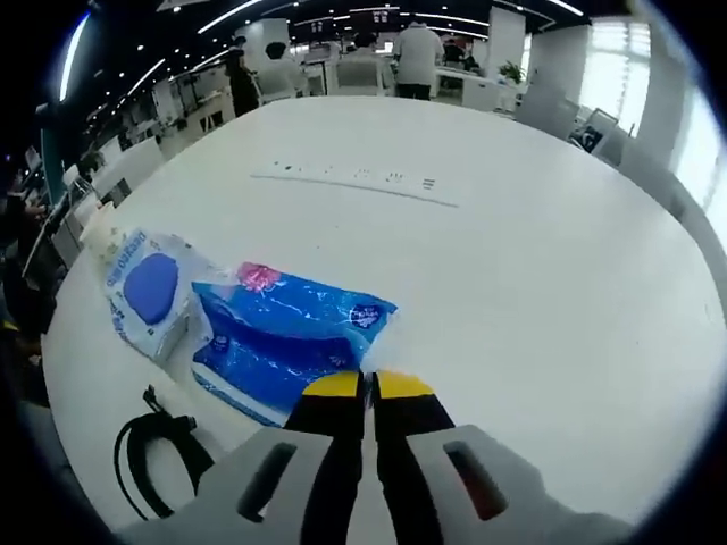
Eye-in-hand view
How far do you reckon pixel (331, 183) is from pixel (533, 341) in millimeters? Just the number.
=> 329
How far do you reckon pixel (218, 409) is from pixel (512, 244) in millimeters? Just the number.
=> 353
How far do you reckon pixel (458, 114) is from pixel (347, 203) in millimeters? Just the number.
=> 626
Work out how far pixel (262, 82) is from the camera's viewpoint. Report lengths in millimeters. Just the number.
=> 1755
